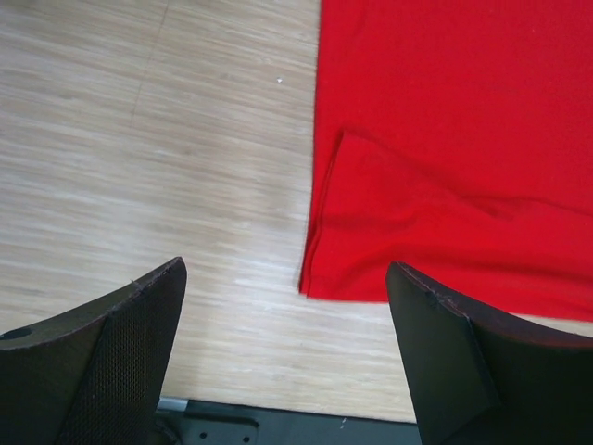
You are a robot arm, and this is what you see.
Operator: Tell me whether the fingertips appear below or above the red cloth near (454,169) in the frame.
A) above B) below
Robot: B) below
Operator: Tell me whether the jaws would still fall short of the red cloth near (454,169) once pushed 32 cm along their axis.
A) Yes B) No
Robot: B) No
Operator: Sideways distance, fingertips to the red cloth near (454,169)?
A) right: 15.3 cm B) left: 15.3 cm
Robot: A) right: 15.3 cm
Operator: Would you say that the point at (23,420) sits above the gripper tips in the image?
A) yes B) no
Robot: B) no
